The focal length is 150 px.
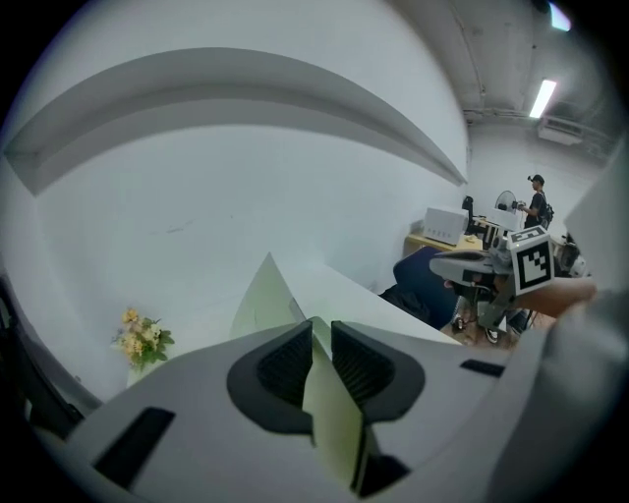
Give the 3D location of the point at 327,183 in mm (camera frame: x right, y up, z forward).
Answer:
(46, 281, 579)

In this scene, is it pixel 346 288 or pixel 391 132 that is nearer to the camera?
pixel 346 288

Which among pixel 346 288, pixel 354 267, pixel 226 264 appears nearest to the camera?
pixel 226 264

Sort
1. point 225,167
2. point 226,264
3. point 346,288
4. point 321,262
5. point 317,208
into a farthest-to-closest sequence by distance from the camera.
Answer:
1. point 321,262
2. point 317,208
3. point 346,288
4. point 226,264
5. point 225,167

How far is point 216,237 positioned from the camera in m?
0.410

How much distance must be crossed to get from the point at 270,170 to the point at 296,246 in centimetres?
29.4

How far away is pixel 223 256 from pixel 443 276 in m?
0.565

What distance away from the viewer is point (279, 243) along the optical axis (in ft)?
1.776

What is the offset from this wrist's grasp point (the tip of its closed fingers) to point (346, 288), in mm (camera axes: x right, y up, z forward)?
(101, -82, 415)

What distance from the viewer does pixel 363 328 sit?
0.302 feet

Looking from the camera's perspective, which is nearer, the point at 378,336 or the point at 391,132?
the point at 378,336

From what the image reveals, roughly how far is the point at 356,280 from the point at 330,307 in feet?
1.661

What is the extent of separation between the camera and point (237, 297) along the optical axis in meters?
0.494

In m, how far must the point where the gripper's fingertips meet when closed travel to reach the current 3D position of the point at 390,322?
0.359

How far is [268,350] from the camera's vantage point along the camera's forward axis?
67 millimetres

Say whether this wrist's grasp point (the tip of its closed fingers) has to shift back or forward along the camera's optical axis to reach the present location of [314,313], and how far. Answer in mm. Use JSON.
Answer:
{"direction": "forward", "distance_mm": 312}

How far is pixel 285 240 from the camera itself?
55.3 centimetres

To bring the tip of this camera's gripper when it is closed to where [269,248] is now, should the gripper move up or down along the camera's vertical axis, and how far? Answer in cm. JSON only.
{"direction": "up", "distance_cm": 6.5}

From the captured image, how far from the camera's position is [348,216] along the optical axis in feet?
2.304

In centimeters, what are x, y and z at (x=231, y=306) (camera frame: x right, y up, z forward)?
(-29.2, -18.8, 45.3)

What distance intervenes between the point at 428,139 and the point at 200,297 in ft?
4.988

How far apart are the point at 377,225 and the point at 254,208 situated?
2.351 ft

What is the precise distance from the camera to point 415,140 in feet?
2.705

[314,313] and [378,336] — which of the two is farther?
[314,313]

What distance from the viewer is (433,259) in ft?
0.684

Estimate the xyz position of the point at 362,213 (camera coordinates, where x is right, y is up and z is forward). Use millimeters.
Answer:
(242, 200, 755)

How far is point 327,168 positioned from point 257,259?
0.453 metres
